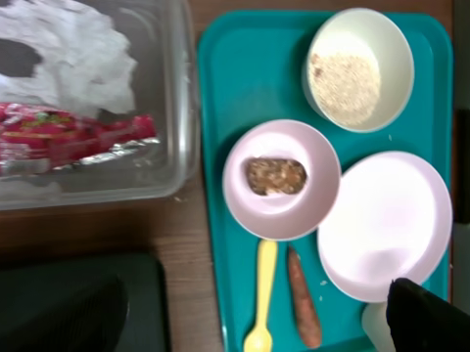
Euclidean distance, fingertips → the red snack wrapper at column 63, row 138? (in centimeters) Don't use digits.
Twenty-five centimetres.
